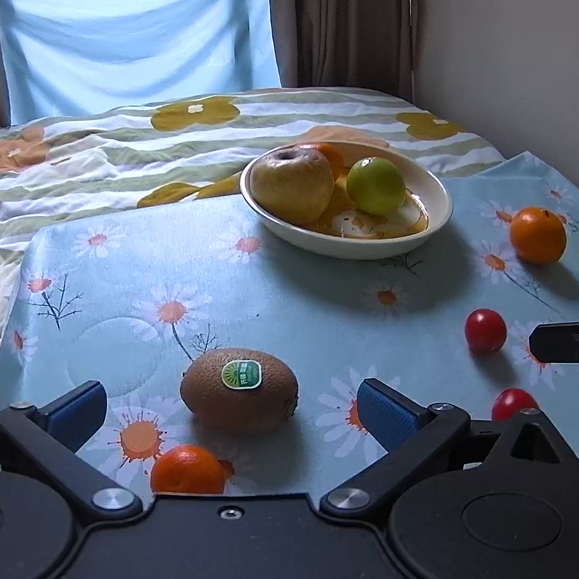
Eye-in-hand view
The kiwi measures 2.5 inches across.
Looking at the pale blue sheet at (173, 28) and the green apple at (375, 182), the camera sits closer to the green apple.
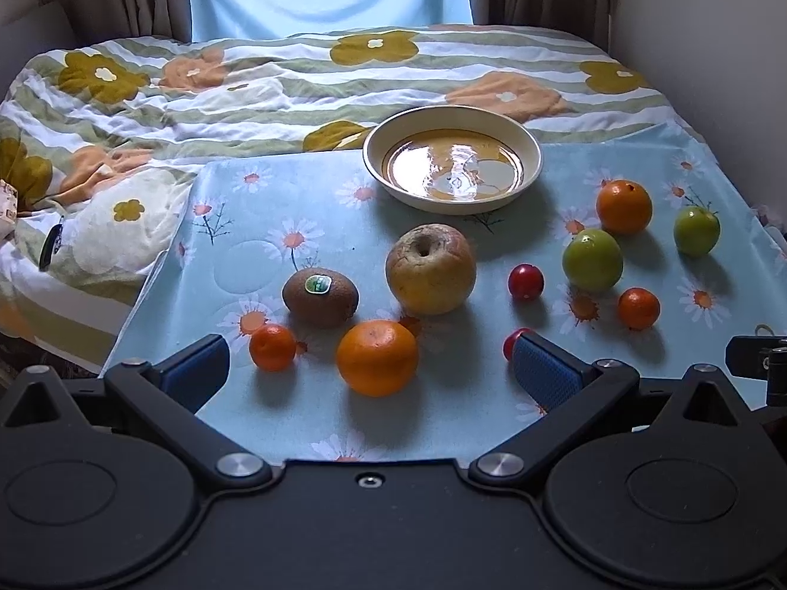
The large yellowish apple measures 2.7 inches across.
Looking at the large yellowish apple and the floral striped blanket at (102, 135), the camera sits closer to the large yellowish apple.
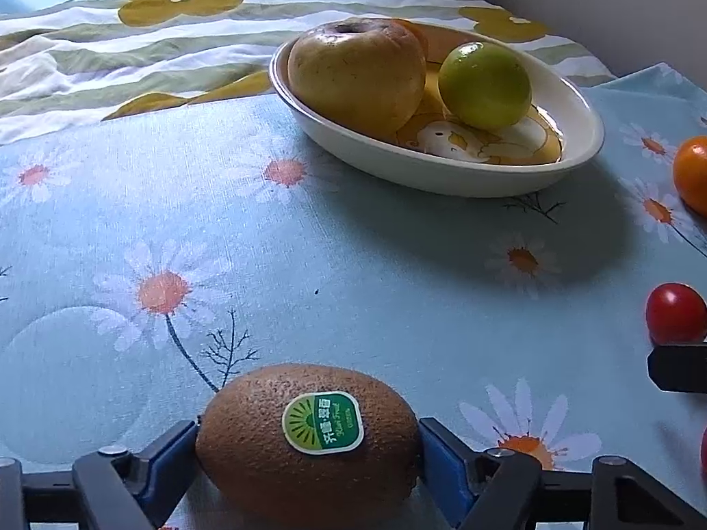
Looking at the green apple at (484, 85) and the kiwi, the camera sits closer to the kiwi.
